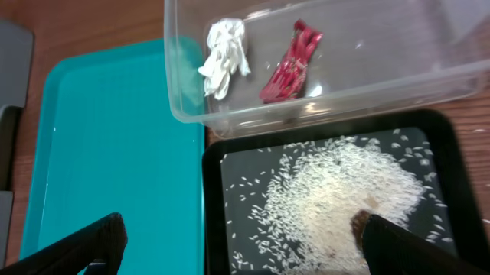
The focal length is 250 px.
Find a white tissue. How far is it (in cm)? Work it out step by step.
Position in the image: (227, 38)
Opposite edges: (218, 22), (227, 92)
Apparent size = √((227 - 218)² + (92 - 22)²) = 71 px
Actual size ≈ 9.1 cm
Depth = focal length × actual size / apparent size = 250 × 9.1 / 71 = 32.0 cm
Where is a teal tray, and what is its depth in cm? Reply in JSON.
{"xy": [119, 153], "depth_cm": 38.4}
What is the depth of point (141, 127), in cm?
38.3
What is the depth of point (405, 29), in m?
0.307
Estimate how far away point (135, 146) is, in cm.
37.9
